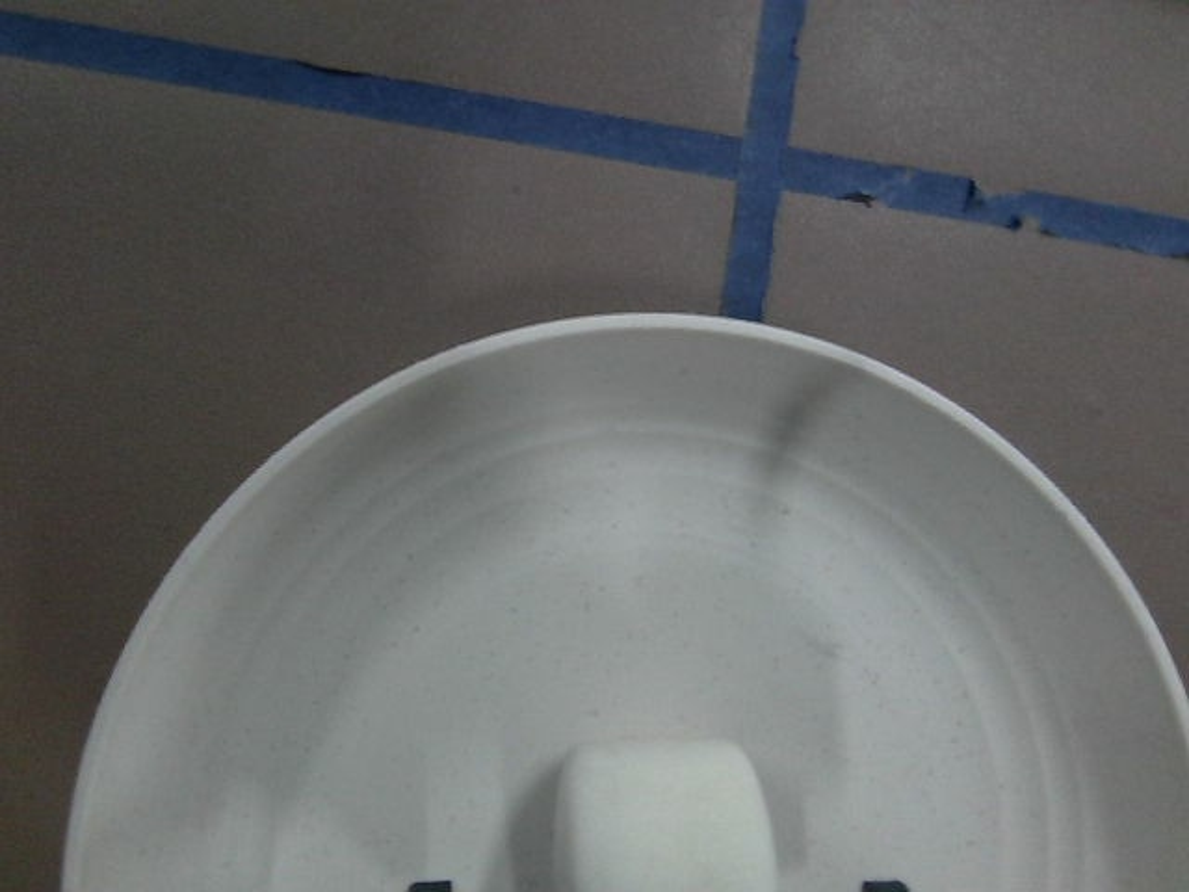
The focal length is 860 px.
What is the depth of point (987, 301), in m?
0.19
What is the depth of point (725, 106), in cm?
19.0
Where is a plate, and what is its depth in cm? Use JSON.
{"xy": [608, 528], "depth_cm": 17.6}
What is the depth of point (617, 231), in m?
0.19
